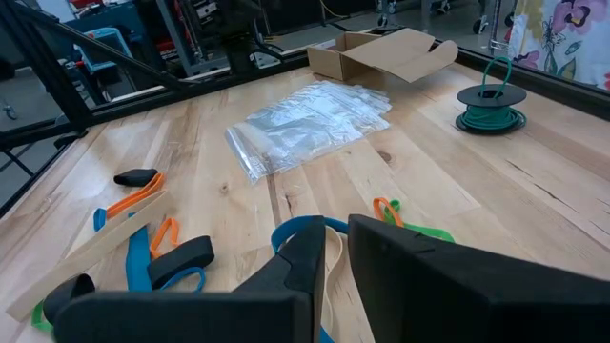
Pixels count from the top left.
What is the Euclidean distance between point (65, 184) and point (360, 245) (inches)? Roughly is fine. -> 21 in
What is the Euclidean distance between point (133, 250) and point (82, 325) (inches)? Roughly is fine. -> 12 in
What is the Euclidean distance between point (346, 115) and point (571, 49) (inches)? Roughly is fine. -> 47 in
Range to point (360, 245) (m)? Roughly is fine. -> 0.09 m
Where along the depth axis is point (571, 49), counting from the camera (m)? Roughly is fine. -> 1.11 m
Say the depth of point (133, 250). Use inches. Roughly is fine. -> 12 in
